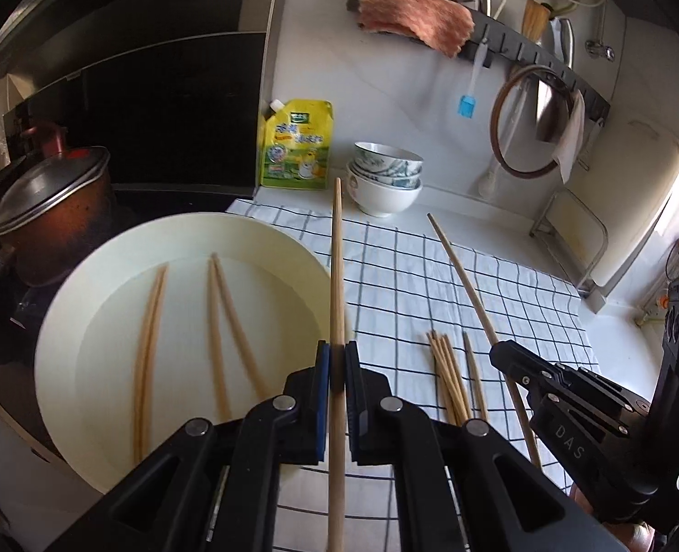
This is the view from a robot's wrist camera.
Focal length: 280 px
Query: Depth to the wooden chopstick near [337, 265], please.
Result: roughly 156 millimetres
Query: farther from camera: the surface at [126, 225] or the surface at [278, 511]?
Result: the surface at [126, 225]
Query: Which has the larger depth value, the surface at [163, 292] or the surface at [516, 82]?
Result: the surface at [516, 82]
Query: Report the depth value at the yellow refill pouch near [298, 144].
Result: roughly 481 millimetres
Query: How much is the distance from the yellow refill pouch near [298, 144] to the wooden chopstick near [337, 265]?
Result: roughly 412 millimetres
